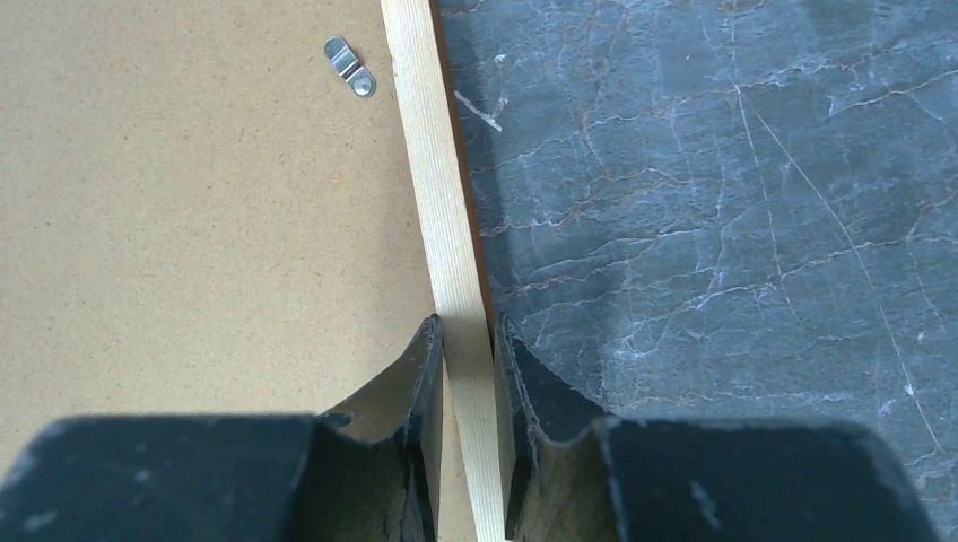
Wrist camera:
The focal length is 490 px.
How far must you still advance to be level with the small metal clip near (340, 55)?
0.07 meters.

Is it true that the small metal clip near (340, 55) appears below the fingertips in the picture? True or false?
False.

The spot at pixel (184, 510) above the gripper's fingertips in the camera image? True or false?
False.

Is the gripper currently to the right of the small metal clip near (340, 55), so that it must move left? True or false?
True.

